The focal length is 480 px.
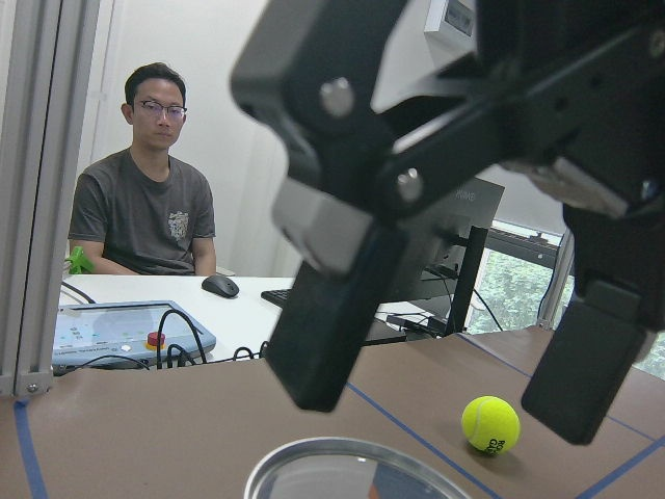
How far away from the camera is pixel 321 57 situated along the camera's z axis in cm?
8.3

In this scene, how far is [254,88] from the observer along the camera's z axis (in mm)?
89

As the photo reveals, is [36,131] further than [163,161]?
No

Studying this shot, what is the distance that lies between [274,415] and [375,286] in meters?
0.511

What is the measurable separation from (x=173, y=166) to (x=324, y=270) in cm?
165.8

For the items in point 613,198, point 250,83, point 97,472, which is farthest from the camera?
point 97,472

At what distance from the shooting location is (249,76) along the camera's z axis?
90 millimetres

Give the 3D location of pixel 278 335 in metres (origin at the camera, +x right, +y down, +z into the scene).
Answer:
(-0.013, 0.021, 0.118)

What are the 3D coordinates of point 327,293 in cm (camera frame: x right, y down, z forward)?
(-0.1, 0.9, 10.6)

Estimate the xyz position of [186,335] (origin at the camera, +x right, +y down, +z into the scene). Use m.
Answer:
(-0.275, 0.158, 0.909)

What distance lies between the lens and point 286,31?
3.39 inches

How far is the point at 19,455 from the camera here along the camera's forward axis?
0.415 m

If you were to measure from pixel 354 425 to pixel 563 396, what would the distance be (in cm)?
45.7

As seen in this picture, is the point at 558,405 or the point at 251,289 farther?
the point at 251,289

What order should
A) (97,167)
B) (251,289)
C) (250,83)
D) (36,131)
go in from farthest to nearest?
(97,167), (251,289), (36,131), (250,83)

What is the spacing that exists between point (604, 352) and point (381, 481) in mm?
398

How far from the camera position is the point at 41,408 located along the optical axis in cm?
48.5

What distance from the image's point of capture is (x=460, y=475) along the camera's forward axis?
53.8cm

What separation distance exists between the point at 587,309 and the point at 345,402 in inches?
20.36

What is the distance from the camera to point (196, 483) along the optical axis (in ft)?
1.416

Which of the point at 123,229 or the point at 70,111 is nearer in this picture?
the point at 70,111

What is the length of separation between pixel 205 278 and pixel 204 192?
18.60 inches

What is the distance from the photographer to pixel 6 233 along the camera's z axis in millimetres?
453
